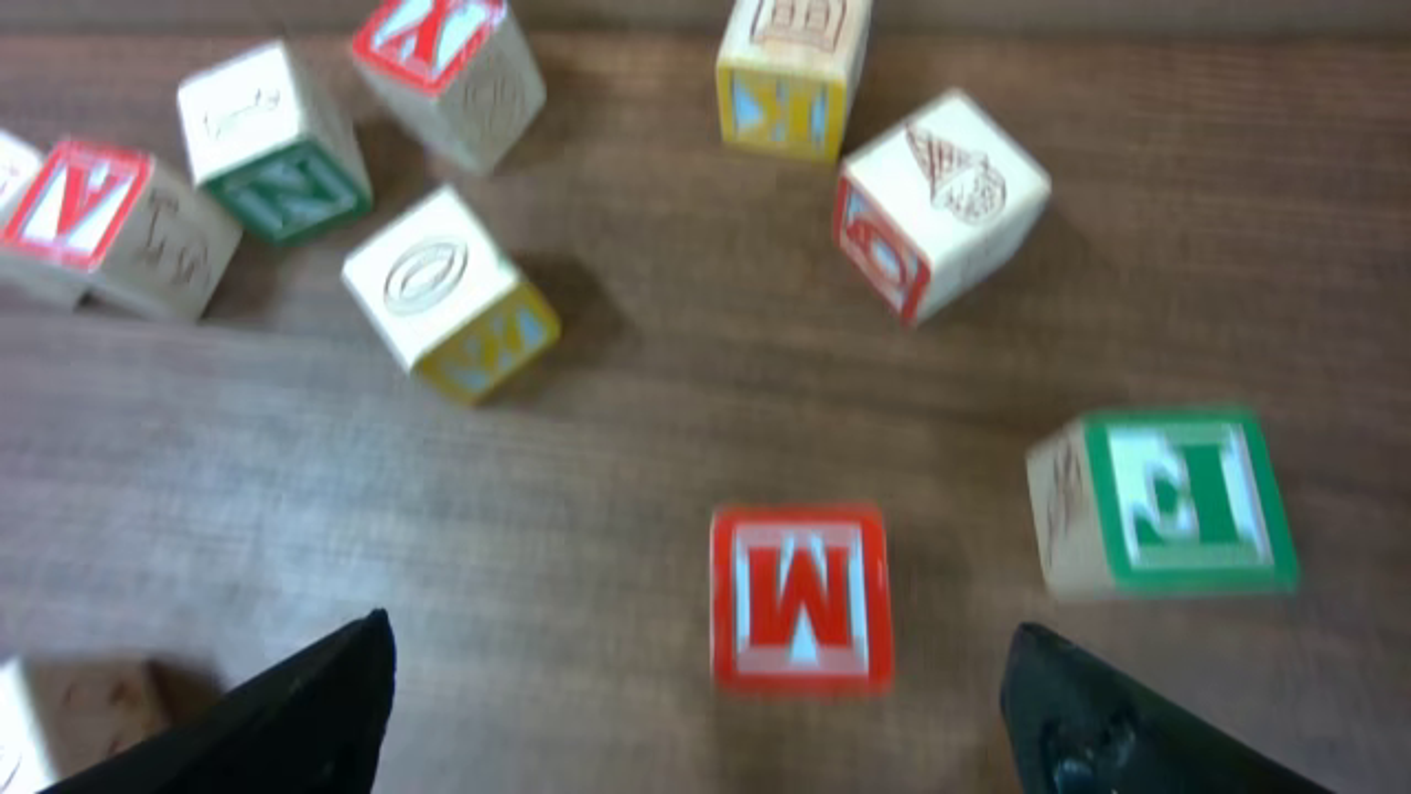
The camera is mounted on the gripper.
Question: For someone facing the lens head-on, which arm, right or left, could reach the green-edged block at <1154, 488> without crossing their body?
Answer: Left

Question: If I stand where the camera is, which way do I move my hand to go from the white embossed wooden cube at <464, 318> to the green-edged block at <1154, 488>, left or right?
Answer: Right

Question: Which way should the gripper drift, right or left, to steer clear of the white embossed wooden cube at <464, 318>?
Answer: Right

